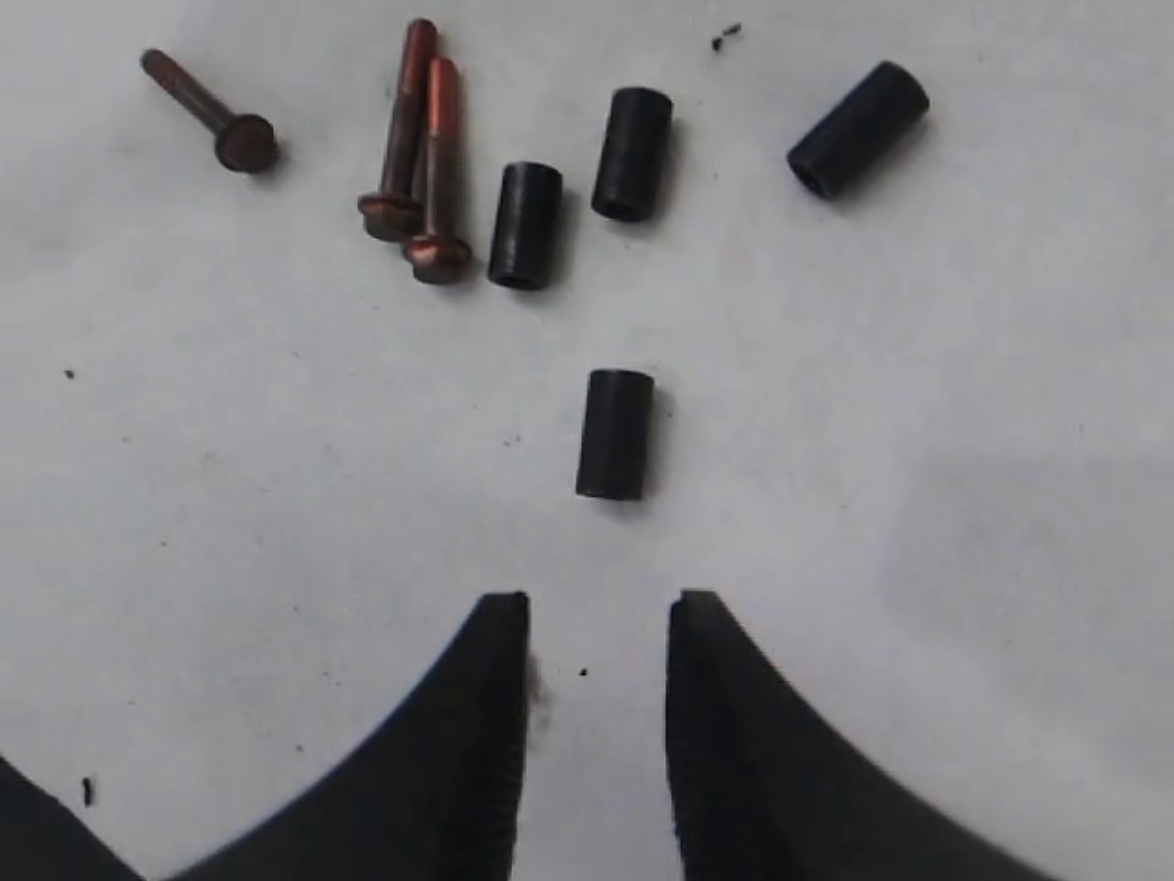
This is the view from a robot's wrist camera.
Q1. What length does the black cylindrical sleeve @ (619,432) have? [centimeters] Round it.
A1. 3 cm.

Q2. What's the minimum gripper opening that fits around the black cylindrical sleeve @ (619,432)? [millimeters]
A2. 18 mm.

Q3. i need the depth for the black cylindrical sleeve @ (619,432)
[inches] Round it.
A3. 9 in.

